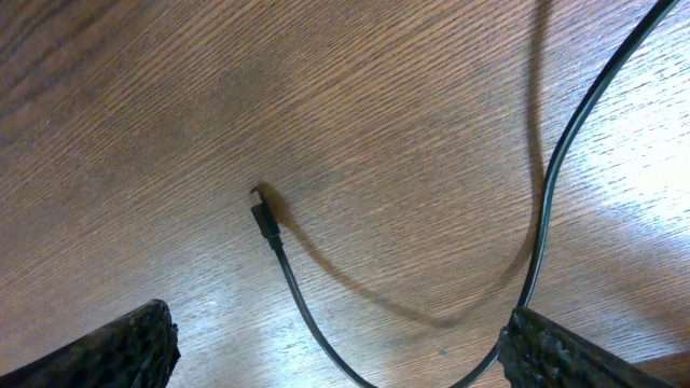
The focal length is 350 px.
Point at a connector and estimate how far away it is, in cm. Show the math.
Location: (264, 217)
Edges: (251, 191), (278, 246)
Span in the image = √((278 - 251)² + (246 - 191)²) = 61 px
Actual span ≈ 3.2 cm
Distance from the camera = focal length × actual span / span in the image = 350 × 3.2 / 61 = 18.4 cm
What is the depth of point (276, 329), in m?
0.22
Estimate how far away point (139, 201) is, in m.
0.20
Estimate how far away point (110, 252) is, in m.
0.22
